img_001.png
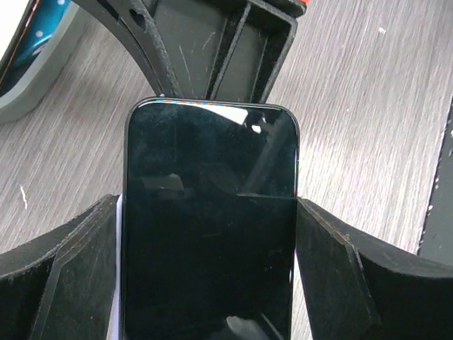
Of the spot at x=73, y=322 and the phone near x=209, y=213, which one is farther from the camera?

phone near x=209, y=213

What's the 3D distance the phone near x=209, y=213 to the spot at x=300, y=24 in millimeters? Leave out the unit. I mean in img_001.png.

320

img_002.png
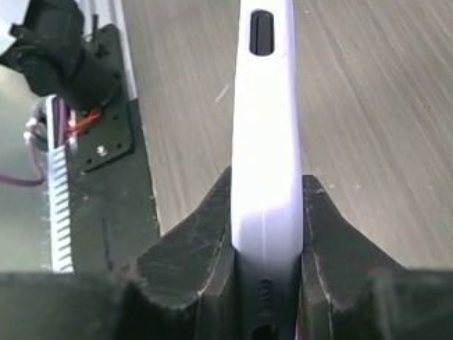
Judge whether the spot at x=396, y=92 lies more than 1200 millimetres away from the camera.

no

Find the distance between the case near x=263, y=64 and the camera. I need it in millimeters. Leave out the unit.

109

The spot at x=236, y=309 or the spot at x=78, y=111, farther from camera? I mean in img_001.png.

spot at x=78, y=111

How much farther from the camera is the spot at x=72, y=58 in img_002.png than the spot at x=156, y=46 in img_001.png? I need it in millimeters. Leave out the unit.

439

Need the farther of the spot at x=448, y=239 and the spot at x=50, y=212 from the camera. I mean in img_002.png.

spot at x=50, y=212

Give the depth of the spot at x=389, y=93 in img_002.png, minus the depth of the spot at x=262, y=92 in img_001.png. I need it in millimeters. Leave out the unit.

336

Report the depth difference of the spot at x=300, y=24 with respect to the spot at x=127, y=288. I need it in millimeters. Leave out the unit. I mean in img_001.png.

253

